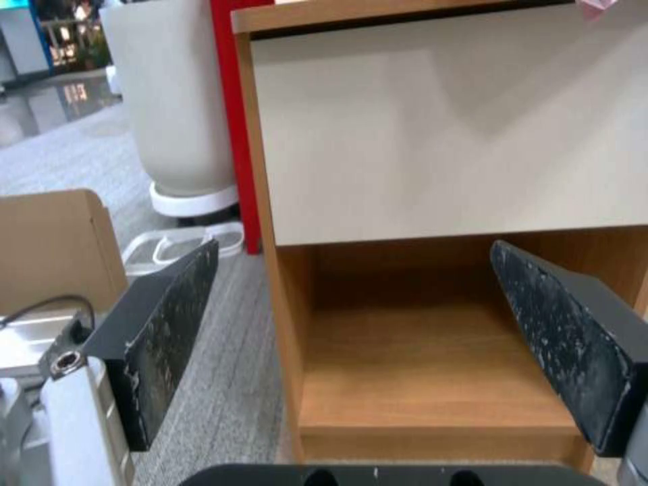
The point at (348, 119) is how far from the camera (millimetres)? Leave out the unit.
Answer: 288
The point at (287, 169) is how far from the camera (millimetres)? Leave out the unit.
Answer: 309
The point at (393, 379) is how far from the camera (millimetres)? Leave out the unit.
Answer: 475
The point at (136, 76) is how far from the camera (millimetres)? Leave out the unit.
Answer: 838
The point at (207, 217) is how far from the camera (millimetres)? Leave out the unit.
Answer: 1010
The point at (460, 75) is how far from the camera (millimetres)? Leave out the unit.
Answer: 268
